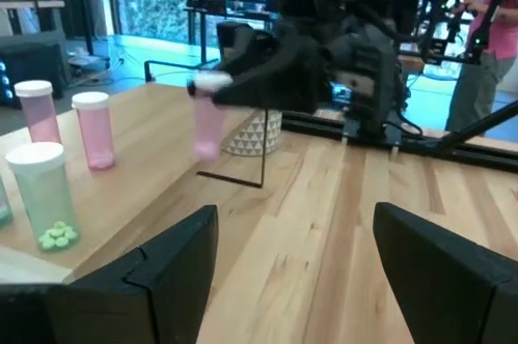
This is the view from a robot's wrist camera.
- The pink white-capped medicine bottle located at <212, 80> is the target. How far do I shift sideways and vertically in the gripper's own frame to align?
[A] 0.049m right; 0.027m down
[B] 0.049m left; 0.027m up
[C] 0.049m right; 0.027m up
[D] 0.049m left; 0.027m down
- [B] 0.049m left; 0.027m up
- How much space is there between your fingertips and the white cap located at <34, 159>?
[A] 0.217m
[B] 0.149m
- [B] 0.149m
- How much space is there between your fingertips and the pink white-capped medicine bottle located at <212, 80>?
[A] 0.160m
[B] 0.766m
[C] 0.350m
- [A] 0.160m
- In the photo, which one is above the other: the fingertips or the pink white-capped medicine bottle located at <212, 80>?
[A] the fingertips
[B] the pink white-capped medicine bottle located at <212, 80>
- [B] the pink white-capped medicine bottle located at <212, 80>
